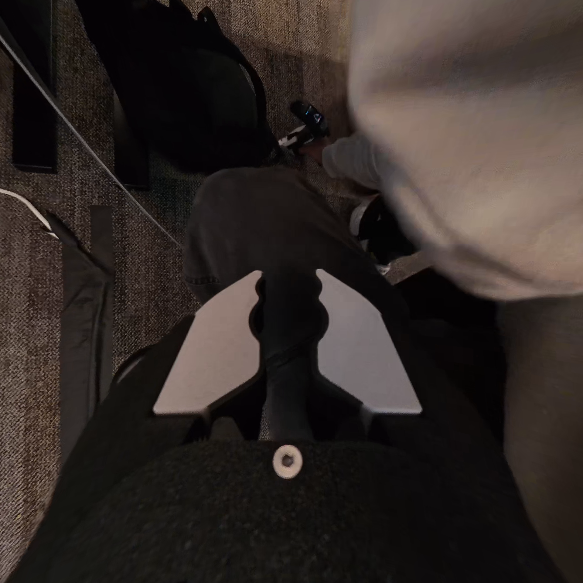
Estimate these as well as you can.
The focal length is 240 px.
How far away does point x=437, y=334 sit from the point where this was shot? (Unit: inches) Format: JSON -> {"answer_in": 8.2}
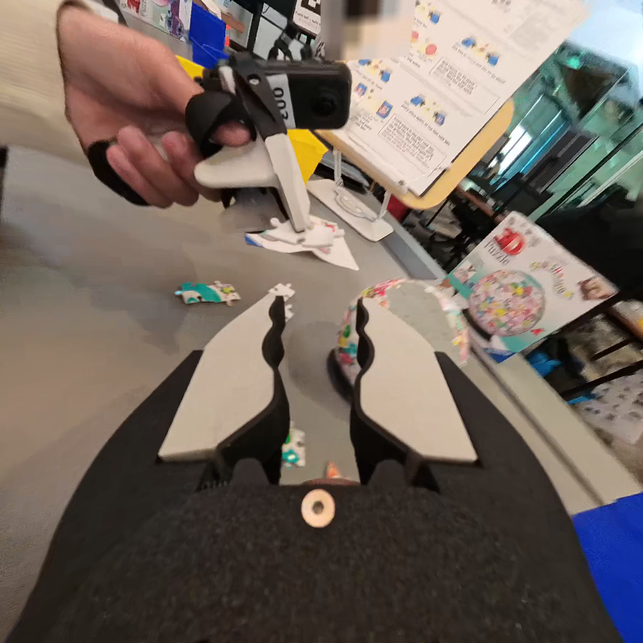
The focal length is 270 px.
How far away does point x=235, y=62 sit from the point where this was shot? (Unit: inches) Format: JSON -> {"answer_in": 6.7}
